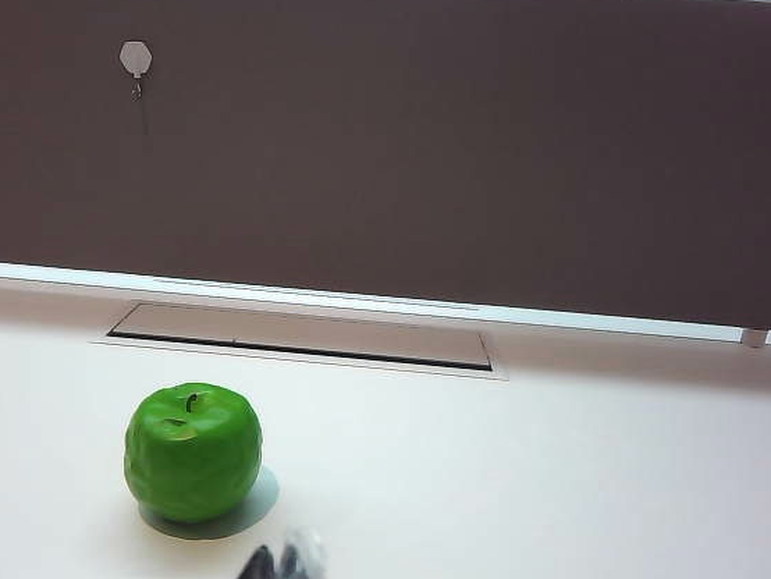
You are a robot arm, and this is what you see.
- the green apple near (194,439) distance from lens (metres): 0.34
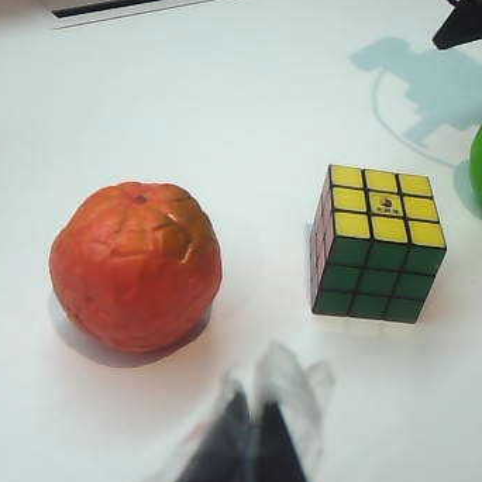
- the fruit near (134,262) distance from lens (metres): 0.26
